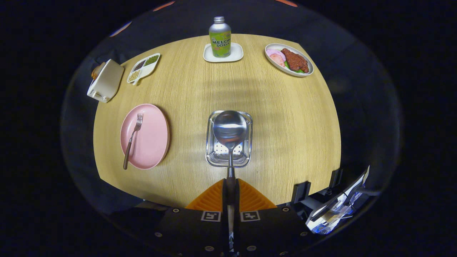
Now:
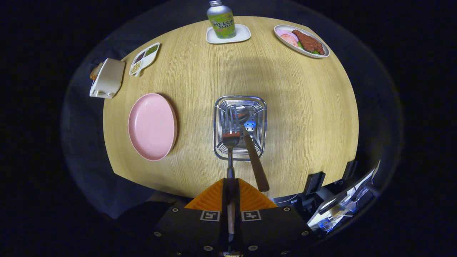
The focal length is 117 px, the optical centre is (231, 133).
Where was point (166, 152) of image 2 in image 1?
[156, 161]
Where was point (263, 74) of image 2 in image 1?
[251, 94]
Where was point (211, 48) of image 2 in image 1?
[207, 65]
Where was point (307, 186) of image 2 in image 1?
[294, 195]
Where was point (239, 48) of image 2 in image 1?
[231, 67]
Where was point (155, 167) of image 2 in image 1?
[143, 177]
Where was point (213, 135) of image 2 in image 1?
[203, 148]
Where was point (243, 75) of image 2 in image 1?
[233, 94]
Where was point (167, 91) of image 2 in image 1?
[162, 104]
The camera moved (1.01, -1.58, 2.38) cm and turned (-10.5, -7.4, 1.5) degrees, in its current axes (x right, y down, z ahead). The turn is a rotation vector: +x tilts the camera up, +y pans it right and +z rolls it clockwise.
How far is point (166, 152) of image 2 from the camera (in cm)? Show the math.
Match in image 1: (156, 161)
Lens distortion: too large to triangulate
Estimated depth ≈ 27.7 cm
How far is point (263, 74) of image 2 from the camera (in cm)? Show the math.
Match in image 1: (251, 94)
Lens distortion: too large to triangulate
Estimated depth ≈ 24.3 cm
